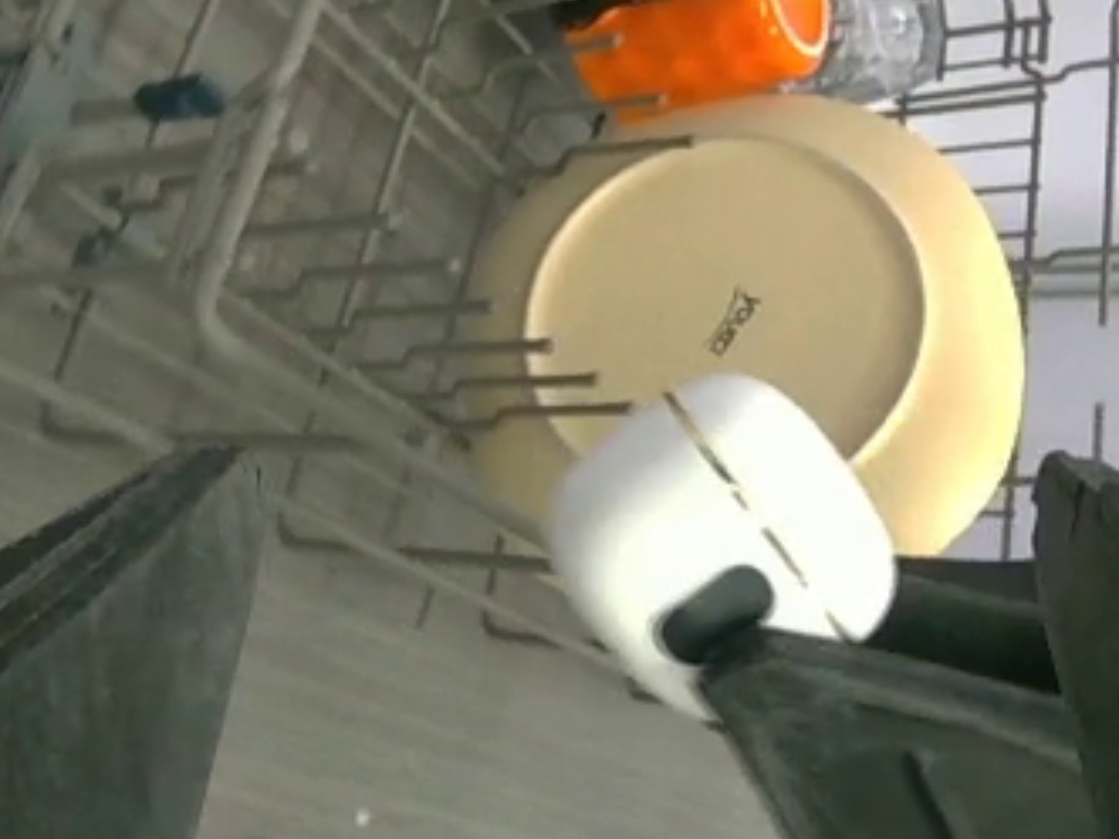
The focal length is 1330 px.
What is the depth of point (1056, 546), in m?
0.139
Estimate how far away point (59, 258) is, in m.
0.375
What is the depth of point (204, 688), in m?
0.131
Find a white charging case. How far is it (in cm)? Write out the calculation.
Location: (715, 482)
Edges: (586, 620), (847, 463)
Span in the image = sqrt((847 - 586)^2 + (620 - 463)^2) = 305 px
Real span: about 4.5 cm
Distance from the camera = focal length * real span / span in the image = 1330 * 4.5 / 305 = 19.6 cm
